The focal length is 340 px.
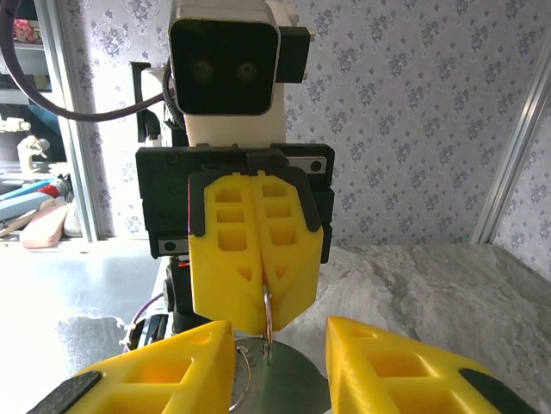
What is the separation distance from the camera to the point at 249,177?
14.6 cm

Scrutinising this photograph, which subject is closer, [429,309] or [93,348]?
[93,348]

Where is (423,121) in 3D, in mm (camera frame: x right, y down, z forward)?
(342, -201, 781)

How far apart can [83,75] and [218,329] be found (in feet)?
2.376

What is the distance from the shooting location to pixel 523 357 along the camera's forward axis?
21.62 inches

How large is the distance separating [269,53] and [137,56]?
619mm

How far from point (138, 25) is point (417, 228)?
809 millimetres

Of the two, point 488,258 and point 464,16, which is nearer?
point 464,16

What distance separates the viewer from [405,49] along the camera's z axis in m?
0.706

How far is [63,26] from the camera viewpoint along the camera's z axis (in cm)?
59.9

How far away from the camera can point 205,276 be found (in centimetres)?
11.6

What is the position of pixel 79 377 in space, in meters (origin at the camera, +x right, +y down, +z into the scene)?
(-0.038, 0.033, 0.064)

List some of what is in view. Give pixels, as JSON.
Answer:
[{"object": "thin grey wire keyring", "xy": [268, 321]}]

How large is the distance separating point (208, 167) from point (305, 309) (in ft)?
0.257

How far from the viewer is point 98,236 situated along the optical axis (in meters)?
0.774

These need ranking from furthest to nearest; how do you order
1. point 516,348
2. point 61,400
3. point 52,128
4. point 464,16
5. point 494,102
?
point 52,128
point 494,102
point 464,16
point 516,348
point 61,400

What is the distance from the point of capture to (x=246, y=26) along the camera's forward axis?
0.124 m

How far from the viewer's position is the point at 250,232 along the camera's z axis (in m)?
0.124
